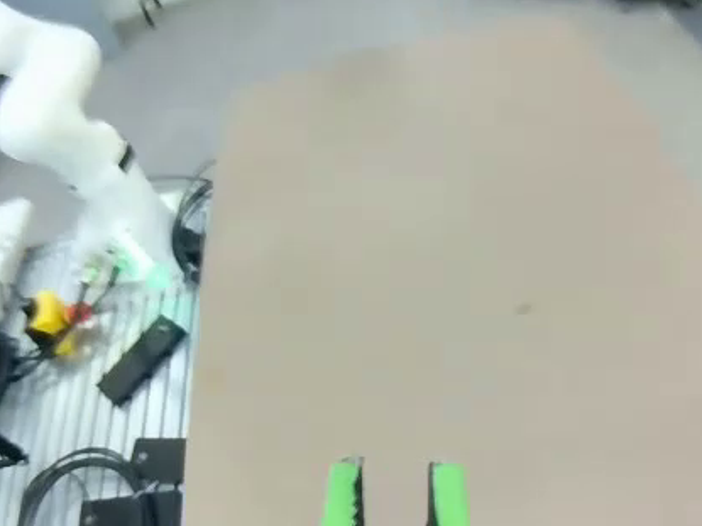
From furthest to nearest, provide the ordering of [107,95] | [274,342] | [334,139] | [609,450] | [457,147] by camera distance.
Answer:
1. [107,95]
2. [334,139]
3. [457,147]
4. [274,342]
5. [609,450]

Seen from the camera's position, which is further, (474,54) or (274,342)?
(474,54)

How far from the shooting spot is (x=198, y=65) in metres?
3.161

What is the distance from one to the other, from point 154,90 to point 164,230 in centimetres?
242.8

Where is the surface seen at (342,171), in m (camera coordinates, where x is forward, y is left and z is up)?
(0.802, 0.011, 0.120)

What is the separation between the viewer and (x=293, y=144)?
0.877 meters

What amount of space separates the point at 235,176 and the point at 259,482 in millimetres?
467

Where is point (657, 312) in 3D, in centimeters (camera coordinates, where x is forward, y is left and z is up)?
(54.5, -29.7, -4.2)

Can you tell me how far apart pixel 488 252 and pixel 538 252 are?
0.055m

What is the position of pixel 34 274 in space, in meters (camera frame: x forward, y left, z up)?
(1.100, 0.621, -0.011)

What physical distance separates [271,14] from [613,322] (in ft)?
10.741

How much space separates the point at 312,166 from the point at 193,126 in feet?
6.806

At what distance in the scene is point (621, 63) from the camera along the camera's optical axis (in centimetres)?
230.4

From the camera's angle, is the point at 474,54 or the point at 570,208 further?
the point at 474,54

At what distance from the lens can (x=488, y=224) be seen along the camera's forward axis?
676mm

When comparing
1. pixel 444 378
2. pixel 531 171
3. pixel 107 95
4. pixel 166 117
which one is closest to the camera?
pixel 444 378

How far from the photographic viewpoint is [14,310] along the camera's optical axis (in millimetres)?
1045

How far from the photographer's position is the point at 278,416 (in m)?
0.579

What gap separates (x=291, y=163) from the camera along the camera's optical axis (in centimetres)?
84.6

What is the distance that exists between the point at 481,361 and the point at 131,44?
3.840 m

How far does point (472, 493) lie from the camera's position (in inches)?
18.86

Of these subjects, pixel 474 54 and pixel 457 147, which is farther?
pixel 474 54

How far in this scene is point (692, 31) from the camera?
2375 millimetres
